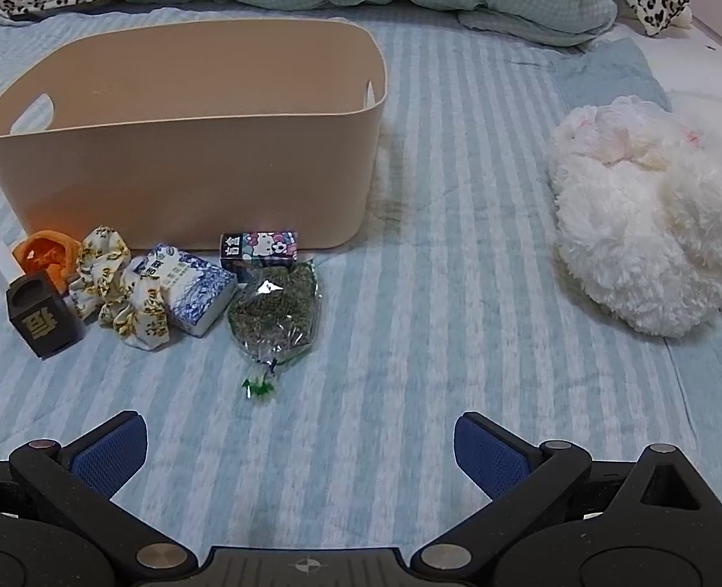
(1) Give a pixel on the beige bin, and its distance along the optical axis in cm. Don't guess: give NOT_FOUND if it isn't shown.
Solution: (194, 161), 27 cm
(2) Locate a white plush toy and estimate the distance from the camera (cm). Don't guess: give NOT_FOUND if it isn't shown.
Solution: (644, 233), 29 cm
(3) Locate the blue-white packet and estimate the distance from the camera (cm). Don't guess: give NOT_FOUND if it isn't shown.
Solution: (194, 287), 29 cm
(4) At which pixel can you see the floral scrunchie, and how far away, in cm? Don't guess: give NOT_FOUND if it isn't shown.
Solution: (115, 291), 27 cm
